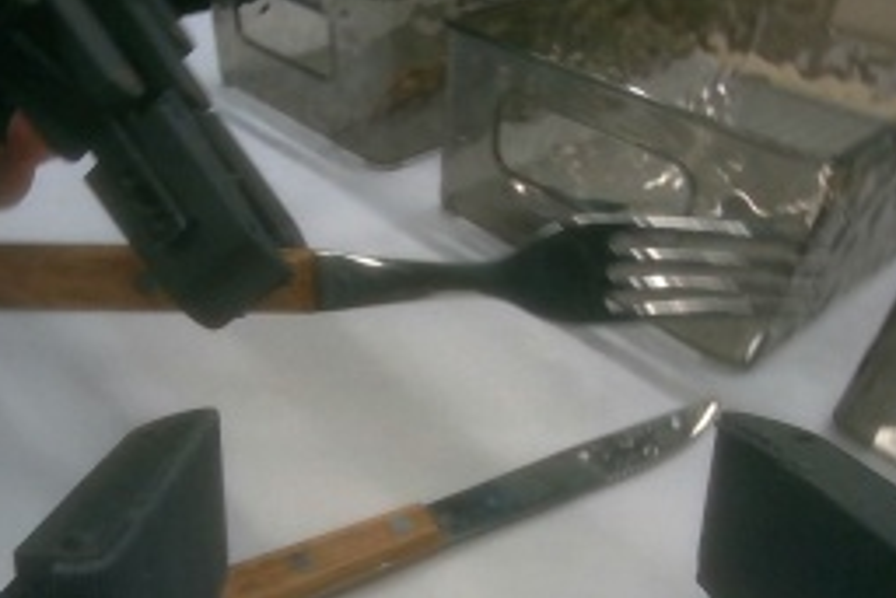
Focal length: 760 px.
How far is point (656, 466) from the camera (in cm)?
22.4
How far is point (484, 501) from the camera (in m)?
0.206
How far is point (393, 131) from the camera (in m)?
0.347
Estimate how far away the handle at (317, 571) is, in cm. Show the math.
Actual span ≈ 1.4 cm
Opposite edges: (305, 540), (327, 596)
Span in pixels = sqrt((327 - 305)^2 + (596 - 540)^2) = 60 px
Depth = focal length * actual span / span in pixels = 760 * 1.4 / 60 = 17.7 cm
